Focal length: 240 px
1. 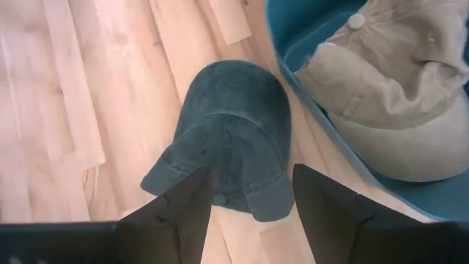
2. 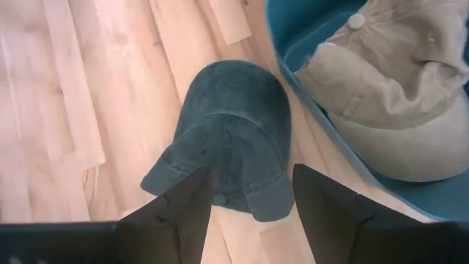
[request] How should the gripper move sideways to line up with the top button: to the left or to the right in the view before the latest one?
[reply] right
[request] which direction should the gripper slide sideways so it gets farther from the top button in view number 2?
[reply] left
